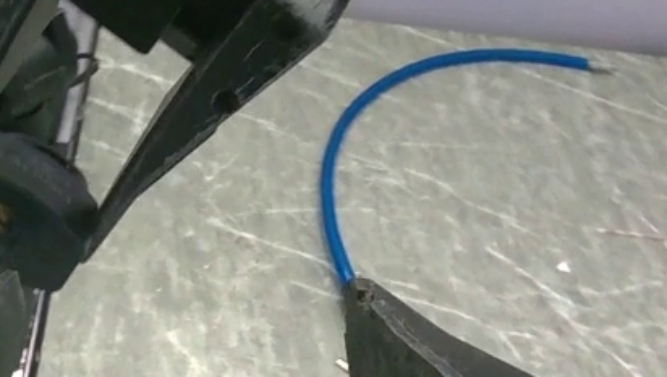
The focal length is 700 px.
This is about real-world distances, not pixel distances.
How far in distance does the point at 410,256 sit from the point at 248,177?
156mm

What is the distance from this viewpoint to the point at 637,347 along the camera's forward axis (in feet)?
2.039

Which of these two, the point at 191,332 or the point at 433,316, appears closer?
the point at 191,332

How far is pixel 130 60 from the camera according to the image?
68.8cm

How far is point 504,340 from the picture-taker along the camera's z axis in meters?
0.588

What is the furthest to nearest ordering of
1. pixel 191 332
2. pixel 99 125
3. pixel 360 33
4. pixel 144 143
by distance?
pixel 360 33 → pixel 99 125 → pixel 191 332 → pixel 144 143

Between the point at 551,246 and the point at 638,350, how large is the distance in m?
0.109

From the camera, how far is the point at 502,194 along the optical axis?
0.696 m

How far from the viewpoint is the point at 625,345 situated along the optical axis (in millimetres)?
619

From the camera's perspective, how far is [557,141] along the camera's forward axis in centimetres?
77.0

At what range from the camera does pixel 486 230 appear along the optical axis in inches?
26.04

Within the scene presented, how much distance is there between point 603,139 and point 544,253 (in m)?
0.188

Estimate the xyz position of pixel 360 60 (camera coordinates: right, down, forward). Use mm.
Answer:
(25, -137, 777)

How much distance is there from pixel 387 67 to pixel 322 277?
0.957ft

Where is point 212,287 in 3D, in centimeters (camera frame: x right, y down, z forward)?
(-9.6, 7.8, 54.5)

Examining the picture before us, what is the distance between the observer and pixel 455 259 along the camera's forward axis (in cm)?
63.1

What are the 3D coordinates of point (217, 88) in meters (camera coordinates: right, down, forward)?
(-0.035, -0.030, 0.209)

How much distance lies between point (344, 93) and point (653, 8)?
42.0cm

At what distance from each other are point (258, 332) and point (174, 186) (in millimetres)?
154

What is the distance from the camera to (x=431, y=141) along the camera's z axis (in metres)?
0.722

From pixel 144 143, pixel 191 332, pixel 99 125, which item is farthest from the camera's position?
pixel 99 125

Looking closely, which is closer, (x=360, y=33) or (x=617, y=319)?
(x=617, y=319)

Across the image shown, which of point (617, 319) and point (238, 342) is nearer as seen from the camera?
point (238, 342)
